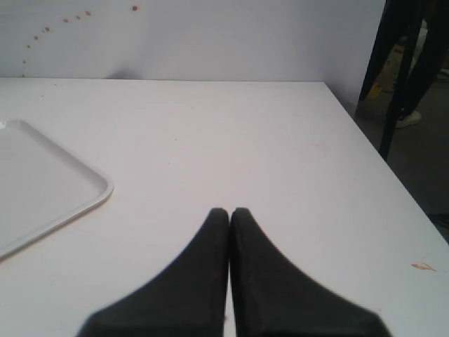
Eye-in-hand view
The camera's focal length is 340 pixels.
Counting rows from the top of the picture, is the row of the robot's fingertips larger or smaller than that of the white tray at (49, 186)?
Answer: larger
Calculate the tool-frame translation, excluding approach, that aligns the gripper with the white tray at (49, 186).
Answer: left: 20.8 cm, then down: 10.8 cm
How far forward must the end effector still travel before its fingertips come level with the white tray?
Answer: 28.1 cm
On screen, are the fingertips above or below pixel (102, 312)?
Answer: above
